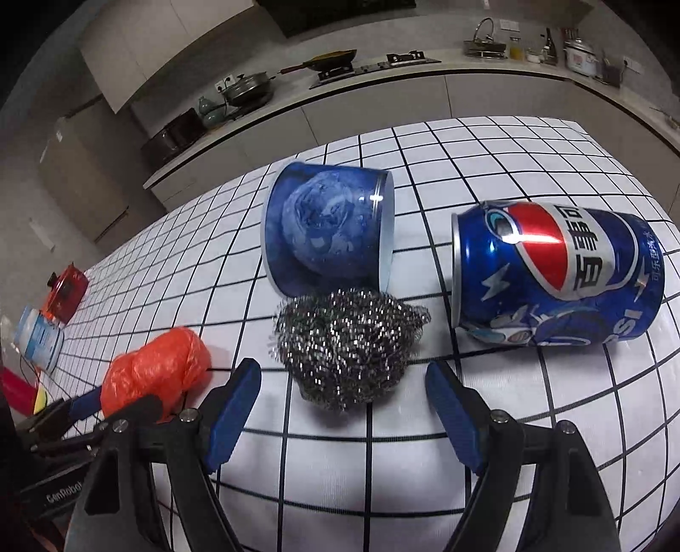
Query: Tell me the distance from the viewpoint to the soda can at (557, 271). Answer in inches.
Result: I'd say 2.6 in.
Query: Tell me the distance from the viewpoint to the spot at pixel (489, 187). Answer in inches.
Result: I'd say 7.0 in.
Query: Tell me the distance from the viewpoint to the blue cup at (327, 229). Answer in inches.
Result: I'd say 4.2 in.
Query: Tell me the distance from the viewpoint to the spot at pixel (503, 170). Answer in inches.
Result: I'd say 7.3 in.
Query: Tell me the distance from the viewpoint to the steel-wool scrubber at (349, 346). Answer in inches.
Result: I'd say 3.7 in.
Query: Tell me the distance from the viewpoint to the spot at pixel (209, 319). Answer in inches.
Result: I'd say 7.6 in.
